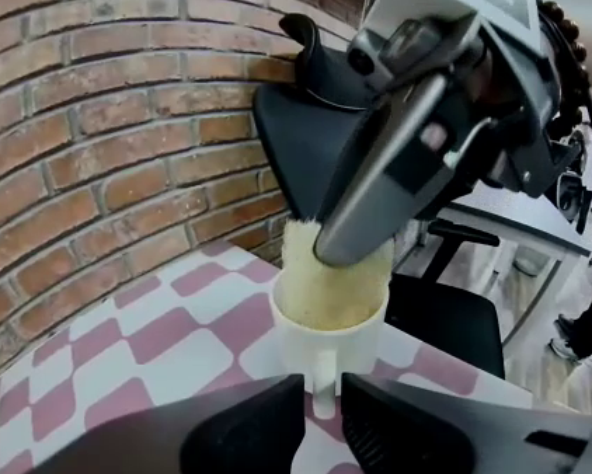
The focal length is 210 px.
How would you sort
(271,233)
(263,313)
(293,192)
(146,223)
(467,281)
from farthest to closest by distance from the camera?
(467,281) > (271,233) > (146,223) > (293,192) > (263,313)

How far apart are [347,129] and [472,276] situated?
5.846 ft

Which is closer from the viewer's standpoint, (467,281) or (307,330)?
(307,330)

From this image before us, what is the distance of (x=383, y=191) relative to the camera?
0.09 m

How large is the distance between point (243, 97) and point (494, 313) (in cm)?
97.9

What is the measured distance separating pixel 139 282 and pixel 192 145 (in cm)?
26.4

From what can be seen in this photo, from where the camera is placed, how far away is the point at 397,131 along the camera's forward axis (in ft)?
0.25

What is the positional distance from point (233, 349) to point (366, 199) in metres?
0.21

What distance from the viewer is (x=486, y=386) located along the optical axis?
12.1cm

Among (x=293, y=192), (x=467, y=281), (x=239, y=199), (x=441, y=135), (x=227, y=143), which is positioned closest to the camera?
(x=441, y=135)

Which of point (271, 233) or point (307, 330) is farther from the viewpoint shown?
point (271, 233)

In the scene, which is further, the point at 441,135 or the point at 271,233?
the point at 271,233

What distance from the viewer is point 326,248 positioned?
10.7 centimetres

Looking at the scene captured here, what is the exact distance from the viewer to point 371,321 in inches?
4.34

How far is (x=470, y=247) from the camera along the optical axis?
182.4cm

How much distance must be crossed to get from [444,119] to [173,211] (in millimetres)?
415

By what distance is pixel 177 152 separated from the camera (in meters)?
0.36

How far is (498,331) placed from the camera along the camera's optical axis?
466mm

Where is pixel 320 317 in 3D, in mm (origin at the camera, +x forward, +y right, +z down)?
(125, 15, 50)

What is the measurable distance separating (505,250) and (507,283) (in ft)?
1.83

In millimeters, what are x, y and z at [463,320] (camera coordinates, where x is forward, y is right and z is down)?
(527, 545, 258)

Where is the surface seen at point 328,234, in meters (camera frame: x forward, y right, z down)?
(0.103, 0.016, -0.001)

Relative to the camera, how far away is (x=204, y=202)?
416mm
